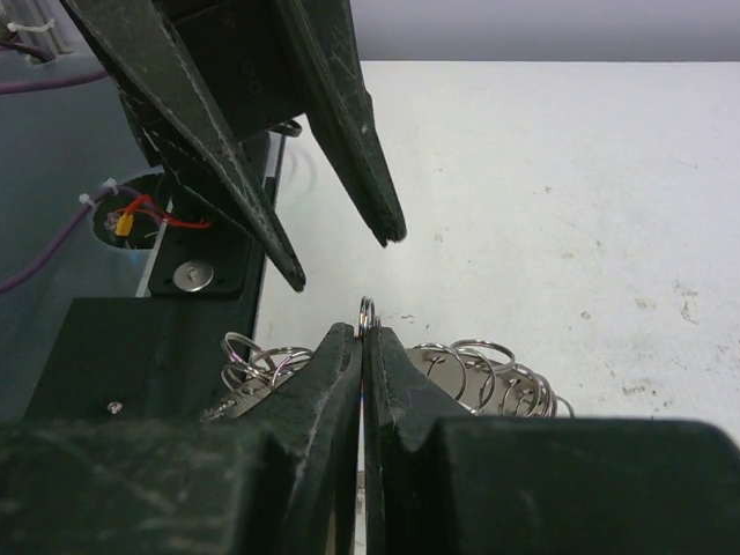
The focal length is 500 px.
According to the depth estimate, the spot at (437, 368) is 32.0 centimetres from the camera.
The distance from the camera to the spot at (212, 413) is 31.8 centimetres.
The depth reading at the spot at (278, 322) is 36.4 centimetres.
